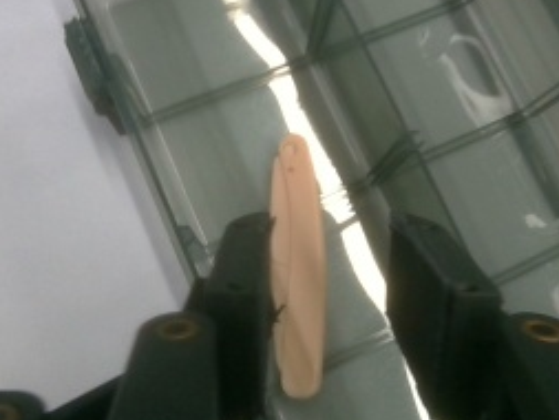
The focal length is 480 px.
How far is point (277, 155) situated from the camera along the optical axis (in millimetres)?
156

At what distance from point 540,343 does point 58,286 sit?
5.45 inches

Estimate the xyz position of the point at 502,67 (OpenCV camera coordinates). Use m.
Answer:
(0.080, -0.051, 0.172)

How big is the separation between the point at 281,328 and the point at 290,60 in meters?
0.09

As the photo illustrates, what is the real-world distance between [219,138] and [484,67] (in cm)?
9.9

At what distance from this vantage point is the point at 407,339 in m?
0.08

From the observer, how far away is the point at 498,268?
6.28 inches

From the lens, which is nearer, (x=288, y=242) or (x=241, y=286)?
(x=241, y=286)

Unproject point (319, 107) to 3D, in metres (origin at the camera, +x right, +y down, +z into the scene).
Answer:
(0.014, -0.035, 0.166)

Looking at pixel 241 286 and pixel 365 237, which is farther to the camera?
pixel 365 237

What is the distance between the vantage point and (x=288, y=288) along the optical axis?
0.14m

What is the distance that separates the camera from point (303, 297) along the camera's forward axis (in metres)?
0.14

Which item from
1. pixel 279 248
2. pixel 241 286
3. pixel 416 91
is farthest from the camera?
pixel 416 91

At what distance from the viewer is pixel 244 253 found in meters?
0.08

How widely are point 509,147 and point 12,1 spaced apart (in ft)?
0.60

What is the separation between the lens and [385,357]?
0.15 meters

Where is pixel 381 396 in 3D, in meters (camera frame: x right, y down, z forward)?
(0.032, 0.059, 0.149)

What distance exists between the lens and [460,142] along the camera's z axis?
167 mm

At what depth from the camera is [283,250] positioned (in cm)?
14.7

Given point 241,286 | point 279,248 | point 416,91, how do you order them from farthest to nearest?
point 416,91
point 279,248
point 241,286

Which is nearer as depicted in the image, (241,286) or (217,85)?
(241,286)

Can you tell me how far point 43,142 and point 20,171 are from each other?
0.039ft

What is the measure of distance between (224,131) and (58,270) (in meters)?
0.07
